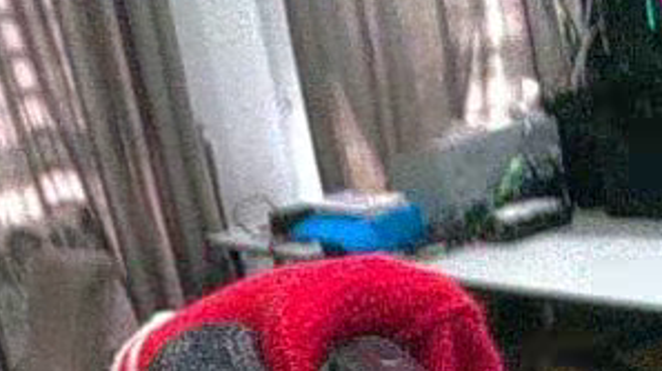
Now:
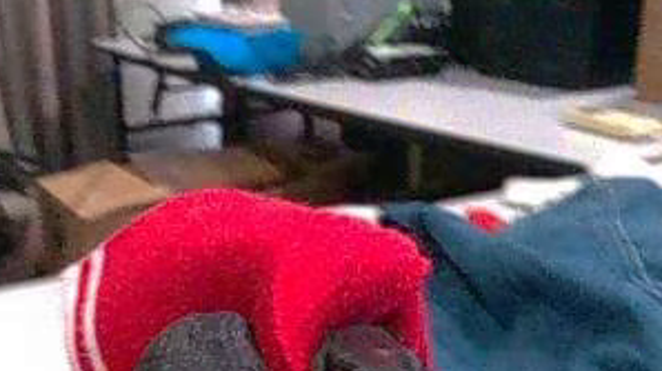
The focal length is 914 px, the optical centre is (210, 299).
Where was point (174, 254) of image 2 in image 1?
moved
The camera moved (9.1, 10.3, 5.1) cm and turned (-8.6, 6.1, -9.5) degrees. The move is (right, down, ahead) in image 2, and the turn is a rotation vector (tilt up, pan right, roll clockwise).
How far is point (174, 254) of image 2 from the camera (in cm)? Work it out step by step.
In image 1: it moved, so can't triangulate
Depth by eye ≈ 10.7 cm
